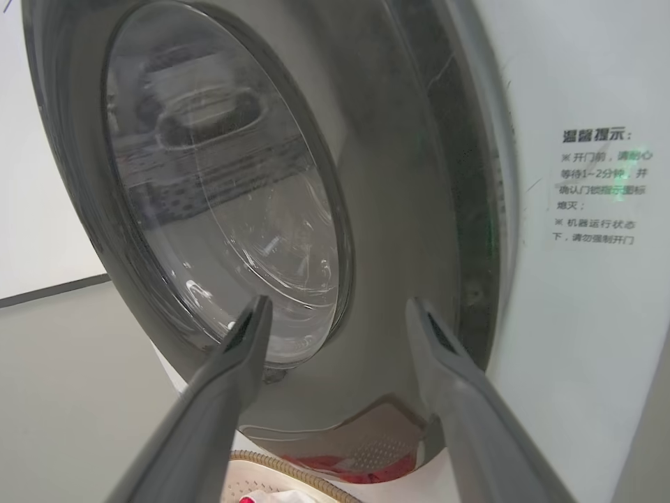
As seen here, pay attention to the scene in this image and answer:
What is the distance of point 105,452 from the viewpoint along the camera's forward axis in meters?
0.670

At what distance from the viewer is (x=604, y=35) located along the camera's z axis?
0.119 meters

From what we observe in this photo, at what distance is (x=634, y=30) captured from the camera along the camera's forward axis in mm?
114

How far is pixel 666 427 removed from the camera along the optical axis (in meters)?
0.533

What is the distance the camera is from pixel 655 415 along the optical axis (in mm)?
553

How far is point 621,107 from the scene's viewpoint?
124mm

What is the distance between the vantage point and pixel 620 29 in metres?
0.115

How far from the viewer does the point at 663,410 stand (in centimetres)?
56.0

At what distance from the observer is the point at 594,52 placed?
0.122 metres
